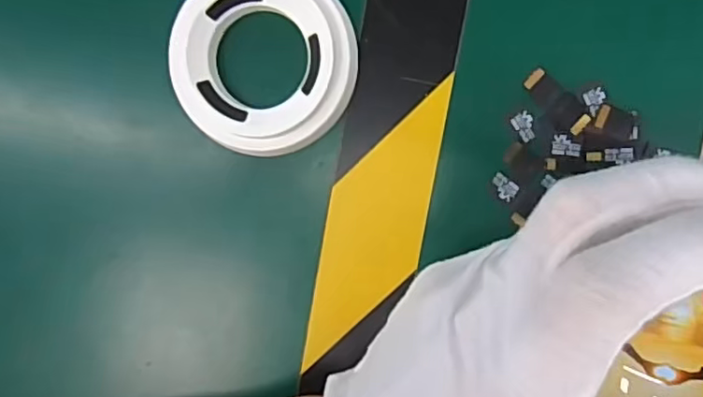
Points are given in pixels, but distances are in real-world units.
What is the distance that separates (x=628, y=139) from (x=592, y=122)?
1.5cm

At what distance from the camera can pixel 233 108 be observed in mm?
237

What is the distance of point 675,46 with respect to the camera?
0.220m

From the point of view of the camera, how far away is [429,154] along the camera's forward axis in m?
0.237

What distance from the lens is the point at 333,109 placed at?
234 mm

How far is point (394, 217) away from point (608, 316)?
119mm

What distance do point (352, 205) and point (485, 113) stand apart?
63 mm

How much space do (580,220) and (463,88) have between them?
9.6cm

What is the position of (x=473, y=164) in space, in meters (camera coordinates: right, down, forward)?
(0.048, -0.013, 0.234)

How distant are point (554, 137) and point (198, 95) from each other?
0.138m

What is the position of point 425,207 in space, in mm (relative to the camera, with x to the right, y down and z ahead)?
(30, 4, 239)

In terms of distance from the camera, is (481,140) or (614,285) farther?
(481,140)

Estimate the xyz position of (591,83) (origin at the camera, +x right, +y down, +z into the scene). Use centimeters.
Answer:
(9.1, -4.4, 22.5)

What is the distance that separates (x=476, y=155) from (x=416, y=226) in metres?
0.036

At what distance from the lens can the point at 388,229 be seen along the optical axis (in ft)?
0.793

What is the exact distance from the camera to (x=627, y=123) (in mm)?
223

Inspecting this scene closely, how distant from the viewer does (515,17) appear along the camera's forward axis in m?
0.227

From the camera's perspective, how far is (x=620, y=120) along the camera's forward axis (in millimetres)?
224

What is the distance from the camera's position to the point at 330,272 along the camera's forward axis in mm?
247

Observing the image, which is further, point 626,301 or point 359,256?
point 359,256

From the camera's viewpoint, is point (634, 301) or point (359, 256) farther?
point (359, 256)
